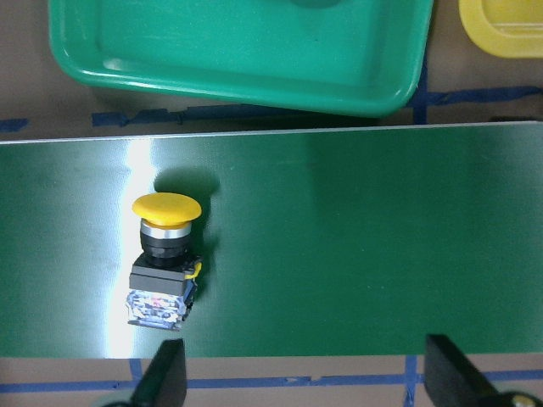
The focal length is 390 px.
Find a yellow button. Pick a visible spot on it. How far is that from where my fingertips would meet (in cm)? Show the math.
Where the fingertips would meet: at (302, 345), depth ≈ 16.0 cm
Yellow button: at (166, 209), depth ≈ 22.7 cm
Forward = object depth − fingertip depth = 22.7 − 16.0 = 6.7 cm
Right of the fingertips ≈ -7.3 cm
Down from the fingertips ≈ -5.4 cm
Distance = √(forward² + right² + down²) = √(6.7² + (-7.3)² + (-5.4)²) = 11.3 cm
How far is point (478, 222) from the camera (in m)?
0.241
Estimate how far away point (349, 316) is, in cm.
25.8
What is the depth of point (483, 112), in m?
0.292
